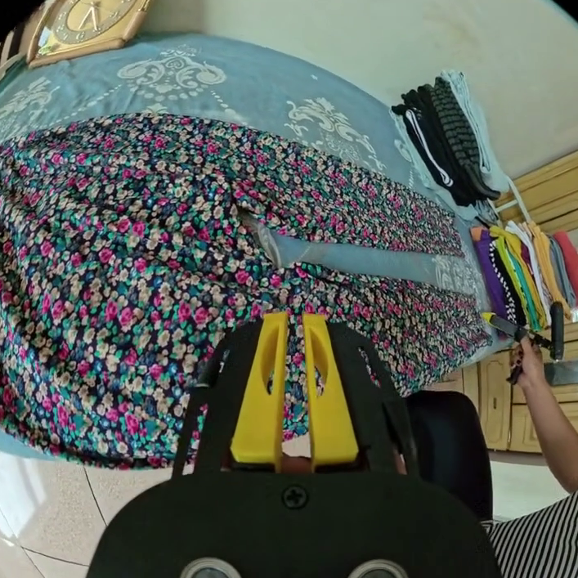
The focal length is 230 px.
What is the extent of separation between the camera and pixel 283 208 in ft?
1.08

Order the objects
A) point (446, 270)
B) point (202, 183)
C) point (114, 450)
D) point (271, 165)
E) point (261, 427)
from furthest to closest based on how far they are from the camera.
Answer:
point (446, 270), point (271, 165), point (202, 183), point (114, 450), point (261, 427)

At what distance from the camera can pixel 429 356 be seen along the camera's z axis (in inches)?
15.14

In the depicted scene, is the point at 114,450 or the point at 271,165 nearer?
the point at 114,450

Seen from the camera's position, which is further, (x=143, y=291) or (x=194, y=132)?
(x=194, y=132)

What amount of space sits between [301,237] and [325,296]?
0.309ft

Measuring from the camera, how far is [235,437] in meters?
0.06

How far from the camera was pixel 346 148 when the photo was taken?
0.48 metres

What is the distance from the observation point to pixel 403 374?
0.34m

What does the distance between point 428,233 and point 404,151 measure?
338mm

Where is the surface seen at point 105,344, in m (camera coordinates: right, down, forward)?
(-0.186, 0.049, 0.184)

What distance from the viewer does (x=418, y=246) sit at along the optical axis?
48.2cm

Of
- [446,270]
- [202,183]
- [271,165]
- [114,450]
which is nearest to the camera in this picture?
[114,450]

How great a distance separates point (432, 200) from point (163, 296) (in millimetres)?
771

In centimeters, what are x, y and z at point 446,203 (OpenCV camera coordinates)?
(55.2, -32.1, 68.2)

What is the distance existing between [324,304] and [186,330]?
0.18 meters

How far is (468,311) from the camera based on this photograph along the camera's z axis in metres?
0.53

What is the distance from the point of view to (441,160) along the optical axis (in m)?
0.58

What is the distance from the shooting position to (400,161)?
0.60 meters

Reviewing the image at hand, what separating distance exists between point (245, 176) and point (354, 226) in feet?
0.65

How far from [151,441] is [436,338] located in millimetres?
512

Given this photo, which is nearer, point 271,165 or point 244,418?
point 244,418

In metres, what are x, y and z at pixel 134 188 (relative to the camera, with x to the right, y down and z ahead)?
(-0.197, -0.136, 0.245)
